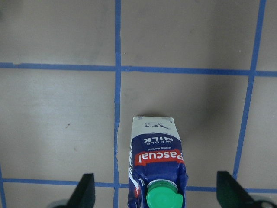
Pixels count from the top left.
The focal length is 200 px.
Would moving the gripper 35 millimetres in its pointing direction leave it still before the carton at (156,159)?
Yes.
